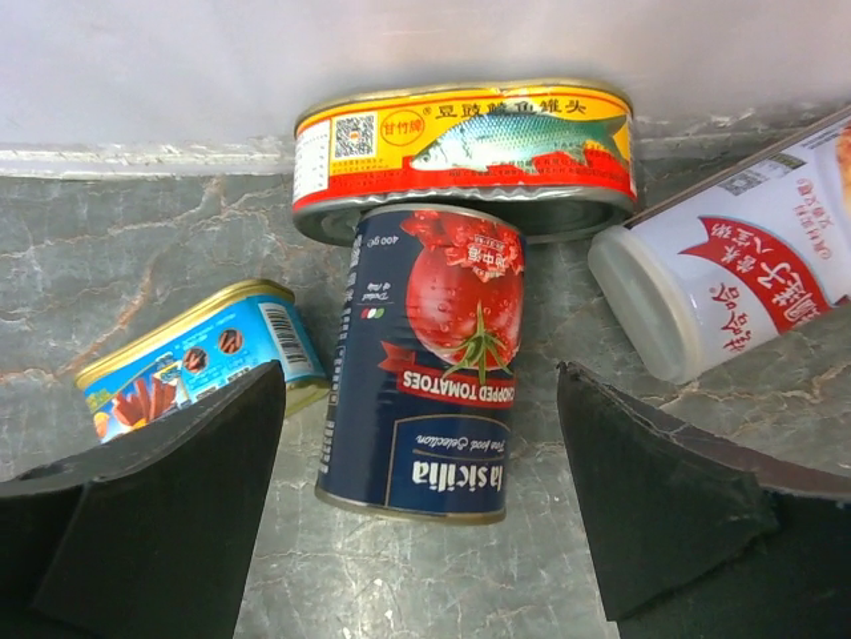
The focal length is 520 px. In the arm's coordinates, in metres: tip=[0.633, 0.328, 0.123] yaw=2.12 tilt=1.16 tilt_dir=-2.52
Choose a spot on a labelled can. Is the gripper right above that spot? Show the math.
Labelled can: pixel (415, 446)
Where the gripper would land: (432, 390)
Offset right in the image ≈ -0.006 m
Offset up in the image ≈ -0.017 m
Image right, in the arm's axes = (cos(yaw), sin(yaw)) = (cos(2.12), sin(2.12)) = (-0.522, 0.853)
Image up, in the arm's axes = (-sin(yaw), cos(yaw)) = (-0.853, -0.522)
Move = offset right × image right + offset up × image up = -0.006 × (-0.522, 0.853) + (-0.017) × (-0.853, -0.522) = (0.018, 0.004) m
Target = tip + move = (0.633, 0.328) + (0.018, 0.004) = (0.651, 0.332) m
Length of the move = √(0.018² + 0.004²) = 0.018 m
Lined up (within 0.02 m)? 0.018 < 0.02, so yes
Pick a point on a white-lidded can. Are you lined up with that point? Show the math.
White-lidded can: pixel (739, 258)
Where the gripper would land: (432, 390)
Offset right in the image ≈ 0.103 m
Offset up in the image ≈ 0.041 m
Image right, in the arm's axes = (cos(yaw), sin(yaw)) = (cos(2.12), sin(2.12)) = (-0.522, 0.853)
Image up, in the arm's axes = (-sin(yaw), cos(yaw)) = (-0.853, -0.522)
Move = offset right × image right + offset up × image up = 0.103 × (-0.522, 0.853) + 0.041 × (-0.853, -0.522) = (-0.089, 0.066) m
Target = tip + move = (0.633, 0.328) + (-0.089, 0.066) = (0.544, 0.394) m
Length of the move = √((-0.089)² + 0.066²) = 0.111 m
Lined up (within 0.02 m)? 0.111 ≥ 0.02, so no
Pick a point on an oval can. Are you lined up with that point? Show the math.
Oval can: pixel (536, 152)
Where the gripper would land: (432, 390)
Offset right in the image ≈ 0.039 m
Offset up in the image ≈ 0.085 m
Image right, in the arm's axes = (cos(yaw), sin(yaw)) = (cos(2.12), sin(2.12)) = (-0.522, 0.853)
Image up, in the arm's axes = (-sin(yaw), cos(yaw)) = (-0.853, -0.522)
Move = offset right × image right + offset up × image up = 0.039 × (-0.522, 0.853) + 0.085 × (-0.853, -0.522) = (-0.093, -0.011) m
Target = tip + move = (0.633, 0.328) + (-0.093, -0.011) = (0.540, 0.317) m
Length of the move = √((-0.093)² + (-0.011)²) = 0.094 m
Lined up (within 0.02 m)? 0.094 ≥ 0.02, so no
